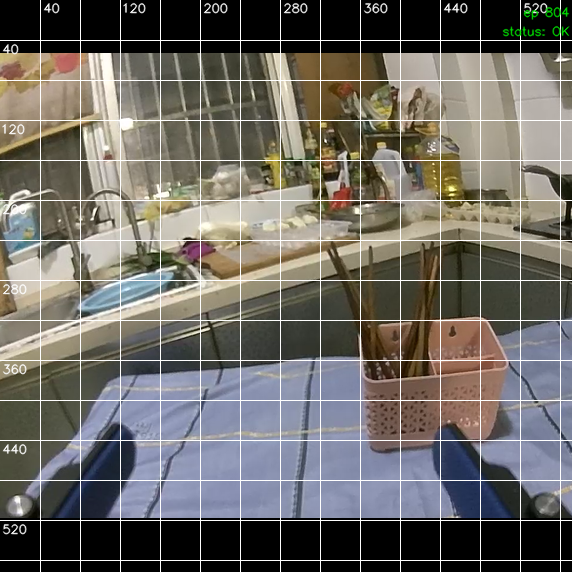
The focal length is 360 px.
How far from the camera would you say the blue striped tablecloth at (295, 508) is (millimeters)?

316 mm

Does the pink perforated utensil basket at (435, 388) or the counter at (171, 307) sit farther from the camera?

the counter

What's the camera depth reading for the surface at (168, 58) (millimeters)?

1265 mm

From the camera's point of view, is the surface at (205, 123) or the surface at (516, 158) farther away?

the surface at (205, 123)

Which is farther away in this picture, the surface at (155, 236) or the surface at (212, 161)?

the surface at (212, 161)

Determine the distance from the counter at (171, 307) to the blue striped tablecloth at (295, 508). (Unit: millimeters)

496 mm

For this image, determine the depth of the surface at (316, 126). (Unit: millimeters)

1373 mm

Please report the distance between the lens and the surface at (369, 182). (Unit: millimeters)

1242 mm

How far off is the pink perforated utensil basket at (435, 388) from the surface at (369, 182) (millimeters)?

1028 mm

